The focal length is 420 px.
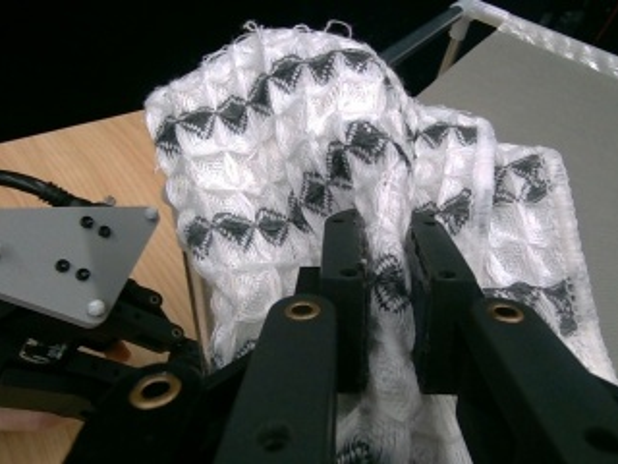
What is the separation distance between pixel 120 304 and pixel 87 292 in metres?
0.048

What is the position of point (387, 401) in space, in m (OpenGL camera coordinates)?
(0.016, -0.034, -0.084)

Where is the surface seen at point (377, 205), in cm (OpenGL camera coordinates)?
(1.6, 0.6, -9.8)

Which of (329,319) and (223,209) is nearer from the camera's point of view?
(329,319)

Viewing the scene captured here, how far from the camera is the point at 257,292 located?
0.110 metres

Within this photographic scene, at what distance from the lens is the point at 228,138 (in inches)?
5.27

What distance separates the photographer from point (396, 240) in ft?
0.308

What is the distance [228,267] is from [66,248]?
92 millimetres

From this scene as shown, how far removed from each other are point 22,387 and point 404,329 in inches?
6.59

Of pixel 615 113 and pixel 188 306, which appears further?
pixel 615 113

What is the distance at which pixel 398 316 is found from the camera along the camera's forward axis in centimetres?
8.8

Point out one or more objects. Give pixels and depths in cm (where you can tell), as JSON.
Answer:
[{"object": "cloth", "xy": [323, 174]}, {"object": "plate", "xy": [41, 261], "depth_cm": 16.3}]

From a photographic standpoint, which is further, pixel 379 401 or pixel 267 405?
pixel 379 401

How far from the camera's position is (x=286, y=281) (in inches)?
4.42

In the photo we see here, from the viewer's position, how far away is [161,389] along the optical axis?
0.061m

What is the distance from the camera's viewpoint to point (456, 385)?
0.078 m

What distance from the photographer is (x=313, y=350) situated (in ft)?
0.206

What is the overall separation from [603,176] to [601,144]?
3.02 inches
